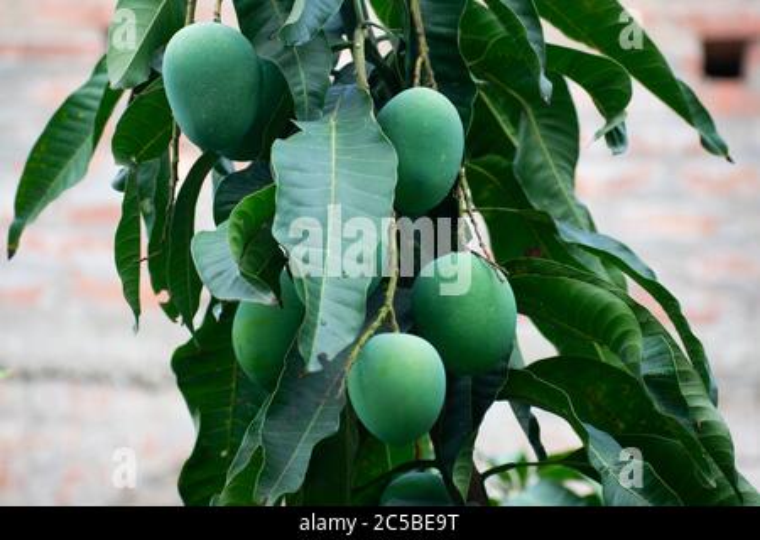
The green leaf @ (330, 201) has a width of 0.3 feet.
At full length, the green leaf @ (330, 201) measures close to 0.7 feet.
The green mango @ (211, 83) has a depth from the camera of 5.6 feet.
Seen from the camera, the green leaf @ (330, 201) lies at a depth of 5.3 feet.
The depth at the mango tree branch @ (387, 302) is 5.4 feet.
